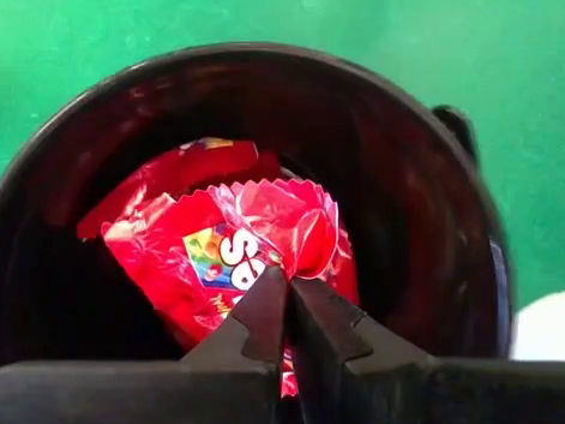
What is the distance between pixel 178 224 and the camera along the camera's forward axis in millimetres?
122

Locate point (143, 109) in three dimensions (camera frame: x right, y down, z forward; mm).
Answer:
(-40, -29, 110)

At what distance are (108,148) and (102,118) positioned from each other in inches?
0.57

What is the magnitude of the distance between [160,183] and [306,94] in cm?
5.6

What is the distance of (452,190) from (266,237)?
0.181 ft

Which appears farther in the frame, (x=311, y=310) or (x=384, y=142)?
(x=384, y=142)

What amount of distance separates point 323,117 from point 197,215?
0.165ft

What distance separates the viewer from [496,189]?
233 millimetres

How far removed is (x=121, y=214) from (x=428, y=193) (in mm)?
99

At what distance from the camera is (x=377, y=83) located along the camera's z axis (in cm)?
10.2

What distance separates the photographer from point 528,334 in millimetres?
222

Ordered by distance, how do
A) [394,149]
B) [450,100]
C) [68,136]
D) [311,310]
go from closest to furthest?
1. [311,310]
2. [68,136]
3. [394,149]
4. [450,100]

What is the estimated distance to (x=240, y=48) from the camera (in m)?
0.099

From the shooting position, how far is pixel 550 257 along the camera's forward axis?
239 millimetres

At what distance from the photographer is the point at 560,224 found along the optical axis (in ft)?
0.783

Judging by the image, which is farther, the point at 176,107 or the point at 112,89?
the point at 176,107

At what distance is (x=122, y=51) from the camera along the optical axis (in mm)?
202

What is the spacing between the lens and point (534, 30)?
0.229 metres

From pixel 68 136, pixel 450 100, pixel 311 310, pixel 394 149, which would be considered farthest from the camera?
pixel 450 100

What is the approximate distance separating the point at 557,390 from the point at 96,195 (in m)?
0.129

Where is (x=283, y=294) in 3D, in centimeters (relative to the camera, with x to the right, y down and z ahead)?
(0.0, 1.8, 8.5)

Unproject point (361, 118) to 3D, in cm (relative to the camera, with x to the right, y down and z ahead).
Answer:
(2.3, -2.8, 11.7)

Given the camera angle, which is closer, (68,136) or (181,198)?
(68,136)
